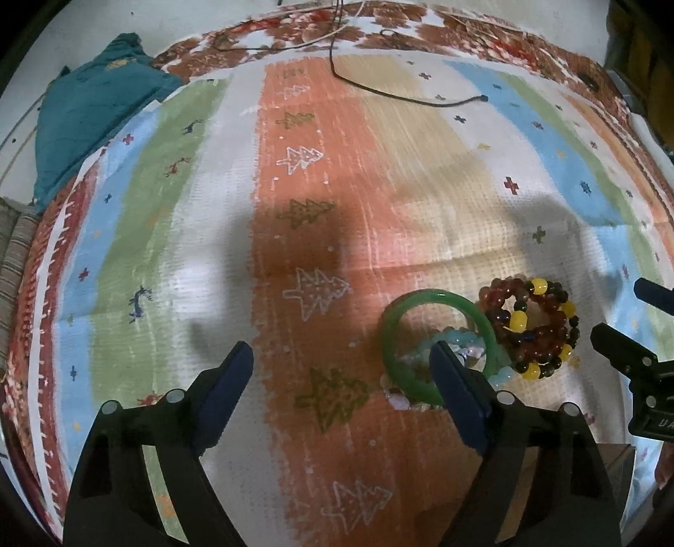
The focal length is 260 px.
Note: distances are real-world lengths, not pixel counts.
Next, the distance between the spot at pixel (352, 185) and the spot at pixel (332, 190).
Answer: 1.7cm
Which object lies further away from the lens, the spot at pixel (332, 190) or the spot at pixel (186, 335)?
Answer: The spot at pixel (332, 190)
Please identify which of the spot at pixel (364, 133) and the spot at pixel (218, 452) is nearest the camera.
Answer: The spot at pixel (218, 452)
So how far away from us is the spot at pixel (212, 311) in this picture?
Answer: 15.6cm
